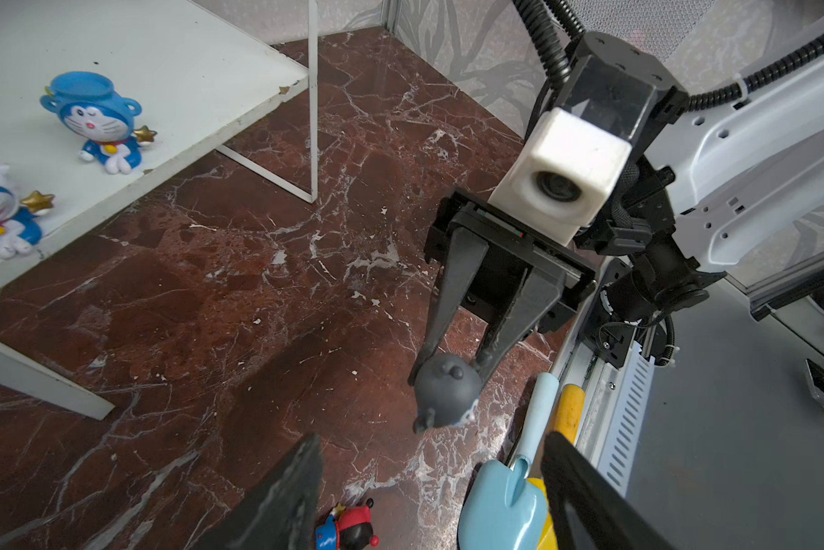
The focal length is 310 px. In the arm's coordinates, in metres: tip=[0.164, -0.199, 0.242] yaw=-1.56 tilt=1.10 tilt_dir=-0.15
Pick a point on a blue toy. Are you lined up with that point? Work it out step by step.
Blue toy: at (82, 98)
Going straight down, the gripper lands at: (354, 487)
Offset right in the image ≈ -0.177 m
Offset up in the image ≈ 0.150 m
Image right, in the arm's axes = (cos(yaw), sin(yaw)) = (cos(-1.56), sin(-1.56)) = (0.011, -1.000)
Image up, in the arm's axes = (-sin(yaw), cos(yaw)) = (1.000, 0.011)
Move = offset right × image right + offset up × image up = -0.177 × (0.011, -1.000) + 0.150 × (1.000, 0.011) = (0.148, 0.179) m
Goal = tip + move = (0.164, -0.199) + (0.148, 0.179) = (0.312, -0.020) m
Length of the move = √(0.148² + 0.179²) = 0.232 m
Lined up (within 0.02 m)? 0.232 ≥ 0.02, so no
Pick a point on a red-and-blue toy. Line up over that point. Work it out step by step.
Red-and-blue toy: at (347, 530)
Going straight down, the gripper lands at: (354, 487)
Offset right in the image ≈ -0.004 m
Offset up in the image ≈ -0.027 m
Image right, in the arm's axes = (cos(yaw), sin(yaw)) = (cos(-1.56), sin(-1.56)) = (0.011, -1.000)
Image up, in the arm's axes = (-sin(yaw), cos(yaw)) = (1.000, 0.011)
Move = offset right × image right + offset up × image up = -0.004 × (0.011, -1.000) + (-0.027) × (1.000, 0.011) = (-0.027, 0.004) m
Goal = tip + move = (0.164, -0.199) + (-0.027, 0.004) = (0.137, -0.195) m
Length of the move = √((-0.027)² + 0.004²) = 0.027 m
Lined up already (within 0.02 m)? 0.027 ≥ 0.02, so no
